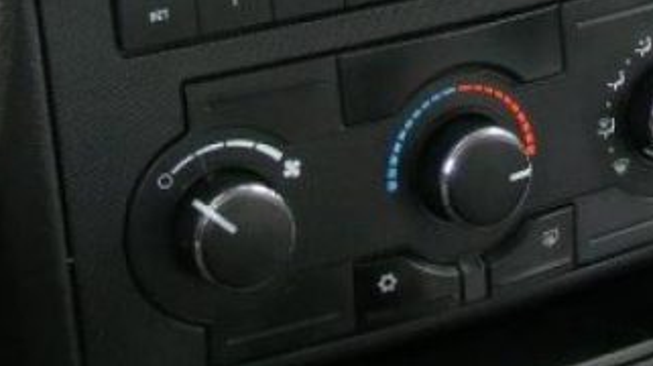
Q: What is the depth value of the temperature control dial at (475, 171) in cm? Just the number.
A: 108.4
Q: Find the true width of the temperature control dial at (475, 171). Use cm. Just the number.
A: 3.5
